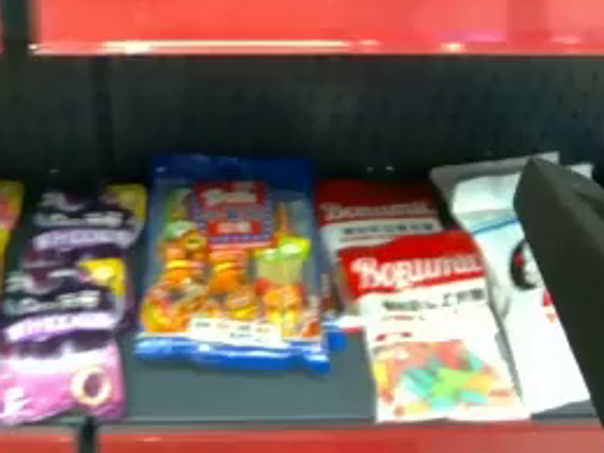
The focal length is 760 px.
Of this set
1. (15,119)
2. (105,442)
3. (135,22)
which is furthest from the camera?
(15,119)

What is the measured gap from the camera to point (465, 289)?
27.05 inches

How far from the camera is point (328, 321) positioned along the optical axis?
680mm

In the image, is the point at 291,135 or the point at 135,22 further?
the point at 291,135

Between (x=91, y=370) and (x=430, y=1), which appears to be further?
(x=91, y=370)

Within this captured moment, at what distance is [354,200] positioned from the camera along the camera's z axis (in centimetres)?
77.8

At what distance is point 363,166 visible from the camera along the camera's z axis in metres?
0.821

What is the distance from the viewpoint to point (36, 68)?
2.240ft

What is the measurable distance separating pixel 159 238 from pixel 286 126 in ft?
0.579

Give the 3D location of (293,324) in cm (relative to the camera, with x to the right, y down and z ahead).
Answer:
(-0.9, 8.3, 65.4)

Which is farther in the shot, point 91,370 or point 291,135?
point 291,135

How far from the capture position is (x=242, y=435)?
2.016 ft

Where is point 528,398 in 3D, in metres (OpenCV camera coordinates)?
(0.183, 0.142, 0.674)

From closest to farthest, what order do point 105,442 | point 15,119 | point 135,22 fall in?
1. point 135,22
2. point 105,442
3. point 15,119

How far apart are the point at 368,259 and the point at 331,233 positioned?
57mm

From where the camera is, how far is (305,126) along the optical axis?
2.532 ft

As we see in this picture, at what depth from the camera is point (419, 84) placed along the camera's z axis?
2.478 ft

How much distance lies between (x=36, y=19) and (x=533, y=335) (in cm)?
52.1

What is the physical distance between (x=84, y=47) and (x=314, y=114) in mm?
464

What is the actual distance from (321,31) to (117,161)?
47.3 cm

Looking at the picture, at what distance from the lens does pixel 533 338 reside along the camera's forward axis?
691mm

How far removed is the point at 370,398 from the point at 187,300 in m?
0.171

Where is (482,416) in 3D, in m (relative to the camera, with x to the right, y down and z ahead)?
(0.142, 0.155, 0.657)
